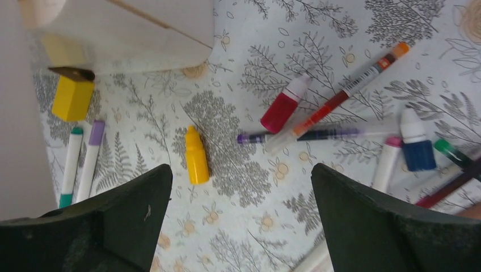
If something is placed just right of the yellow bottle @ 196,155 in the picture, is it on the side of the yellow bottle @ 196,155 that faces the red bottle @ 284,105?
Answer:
yes
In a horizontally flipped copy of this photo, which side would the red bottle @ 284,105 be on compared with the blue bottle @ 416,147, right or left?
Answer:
right
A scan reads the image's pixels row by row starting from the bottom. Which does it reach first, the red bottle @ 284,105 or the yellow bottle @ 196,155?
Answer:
the yellow bottle
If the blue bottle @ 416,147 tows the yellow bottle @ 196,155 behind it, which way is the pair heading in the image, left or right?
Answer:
right
